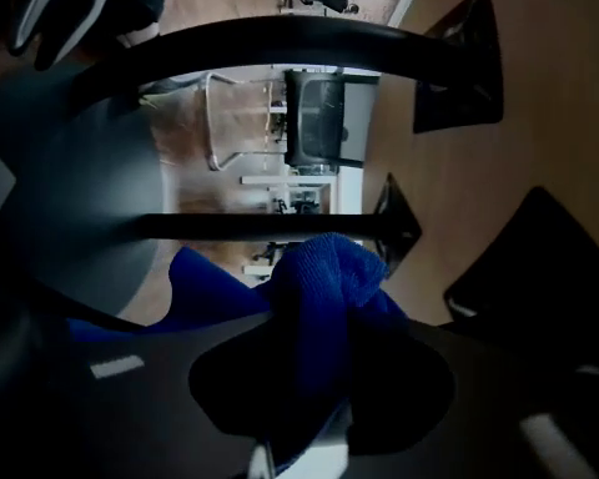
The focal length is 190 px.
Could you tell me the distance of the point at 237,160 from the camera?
3.975 ft

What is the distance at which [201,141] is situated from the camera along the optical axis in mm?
768

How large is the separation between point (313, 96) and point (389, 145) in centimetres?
53.5

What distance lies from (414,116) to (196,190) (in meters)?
0.848

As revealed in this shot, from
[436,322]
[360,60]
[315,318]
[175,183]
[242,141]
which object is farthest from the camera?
[242,141]

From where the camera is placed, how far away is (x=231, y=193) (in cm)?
116.7

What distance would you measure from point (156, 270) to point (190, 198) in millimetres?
326

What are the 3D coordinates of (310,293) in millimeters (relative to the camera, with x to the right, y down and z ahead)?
(5, 28, 97)

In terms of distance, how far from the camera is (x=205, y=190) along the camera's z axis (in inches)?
33.78

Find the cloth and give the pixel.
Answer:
(323, 276)

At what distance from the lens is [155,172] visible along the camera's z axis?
53.0 cm

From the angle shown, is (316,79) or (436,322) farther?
(316,79)

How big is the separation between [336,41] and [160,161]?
0.639 metres

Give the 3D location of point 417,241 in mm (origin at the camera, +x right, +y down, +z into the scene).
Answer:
(229, 8, 331)

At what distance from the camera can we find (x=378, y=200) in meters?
0.533

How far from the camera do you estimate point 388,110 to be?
1.384ft

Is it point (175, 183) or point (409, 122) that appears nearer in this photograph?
point (409, 122)

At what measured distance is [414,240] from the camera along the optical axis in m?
0.340
